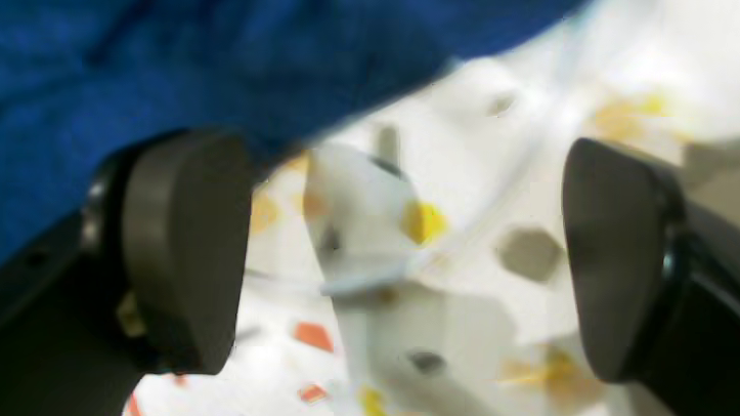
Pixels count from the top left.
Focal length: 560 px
Q1. In this photo, does the dark navy soft fabric t-shirt seen at (52, 8) lie less than 90 mm from the point the shot was taken from? Yes or no?
A1. no

Q2. How far from the spot at pixel (76, 334) is the dark navy soft fabric t-shirt seen at (52, 8)?
A2. roughly 82 mm

Q3. what is distance of the spot at pixel (459, 371) to the camera
A3. Somewhere near 135 mm.

Q4. closest to cam between the spot at pixel (318, 49) and the spot at pixel (666, 183)?
A4. It's the spot at pixel (666, 183).

Q5. For this photo, is the spot at pixel (243, 384) or the spot at pixel (145, 292) closer to the camera?
A5. The spot at pixel (145, 292) sits closer.

Q6. Give the depth of the spot at pixel (76, 334) relative to the camera.
A6. Its depth is about 72 mm.

Q7. From the camera, how far is the spot at pixel (733, 303)?
A7. Estimated at 61 mm.

